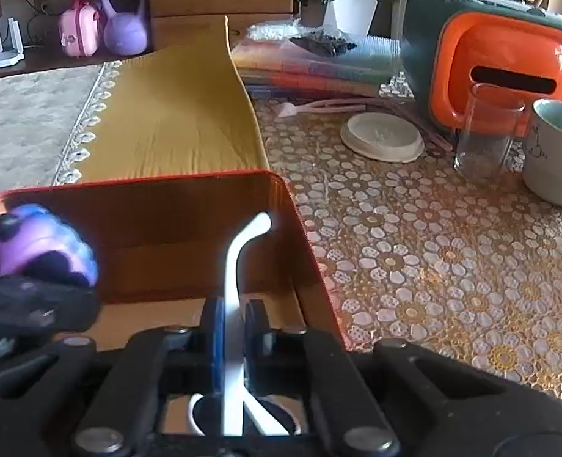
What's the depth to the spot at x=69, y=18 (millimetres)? Approx. 1380 mm
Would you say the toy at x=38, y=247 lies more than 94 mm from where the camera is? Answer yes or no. Yes
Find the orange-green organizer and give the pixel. x=496, y=66
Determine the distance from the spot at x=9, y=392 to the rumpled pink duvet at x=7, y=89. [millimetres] No rumpled pink duvet visible
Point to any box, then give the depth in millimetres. x=135, y=186, 256 mm
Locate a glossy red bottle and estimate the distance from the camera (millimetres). Not in frame
